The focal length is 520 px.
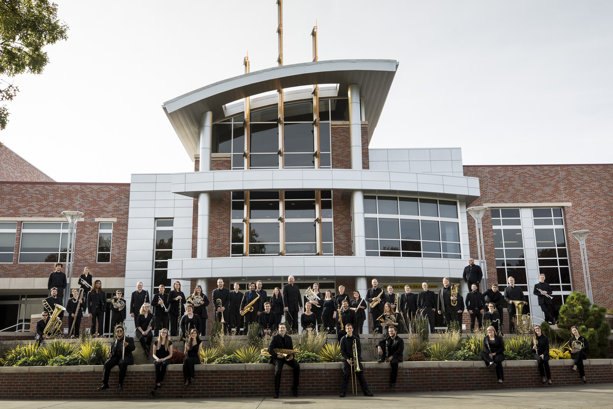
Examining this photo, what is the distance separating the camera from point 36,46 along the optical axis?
33.3ft

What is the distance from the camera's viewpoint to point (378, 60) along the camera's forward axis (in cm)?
2401

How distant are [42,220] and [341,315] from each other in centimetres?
1973

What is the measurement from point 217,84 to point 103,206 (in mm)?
9198

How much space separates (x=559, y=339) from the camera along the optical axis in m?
14.5

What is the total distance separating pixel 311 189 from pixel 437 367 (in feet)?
39.6

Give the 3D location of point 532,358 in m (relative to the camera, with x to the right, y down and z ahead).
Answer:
(5.39, 3.68, 12.70)

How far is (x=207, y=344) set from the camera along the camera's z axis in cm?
1354

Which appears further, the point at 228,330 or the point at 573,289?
the point at 573,289

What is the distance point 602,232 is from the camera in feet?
91.8

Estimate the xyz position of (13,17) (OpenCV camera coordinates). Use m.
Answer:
(-5.47, -3.49, 9.58)

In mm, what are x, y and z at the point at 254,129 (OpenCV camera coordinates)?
(-2539, -3663, 25453)

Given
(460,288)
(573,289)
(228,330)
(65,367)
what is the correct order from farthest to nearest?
1. (573,289)
2. (460,288)
3. (228,330)
4. (65,367)

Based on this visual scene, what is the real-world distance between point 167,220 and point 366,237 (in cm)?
1012

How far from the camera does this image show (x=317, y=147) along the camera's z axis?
81.2 feet

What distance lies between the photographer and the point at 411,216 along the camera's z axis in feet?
77.2

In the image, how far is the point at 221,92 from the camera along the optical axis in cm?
2394

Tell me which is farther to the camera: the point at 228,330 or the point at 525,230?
the point at 525,230

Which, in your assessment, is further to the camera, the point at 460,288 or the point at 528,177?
the point at 528,177

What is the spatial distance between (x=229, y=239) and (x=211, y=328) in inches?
401

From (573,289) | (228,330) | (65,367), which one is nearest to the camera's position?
(65,367)

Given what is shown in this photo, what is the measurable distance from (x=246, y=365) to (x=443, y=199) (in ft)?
50.1

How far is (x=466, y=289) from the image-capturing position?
23158 mm
